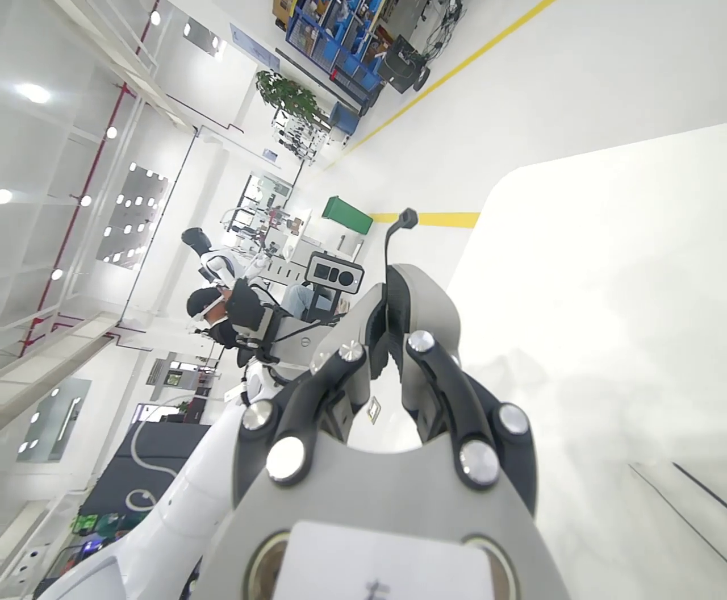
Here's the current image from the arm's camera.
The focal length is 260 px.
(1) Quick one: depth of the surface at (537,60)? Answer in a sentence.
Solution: The estimated depth of the surface at (537,60) from the camera is 150 centimetres.
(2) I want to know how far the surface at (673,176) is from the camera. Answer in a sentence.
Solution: The distance between the lens and the surface at (673,176) is 26 centimetres.
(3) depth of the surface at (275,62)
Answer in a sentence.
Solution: The camera depth at the surface at (275,62) is 451 centimetres.
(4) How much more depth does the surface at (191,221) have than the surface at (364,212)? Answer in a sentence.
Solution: The distance from the camera to the surface at (191,221) exceeds that to the surface at (364,212) by 313 centimetres.
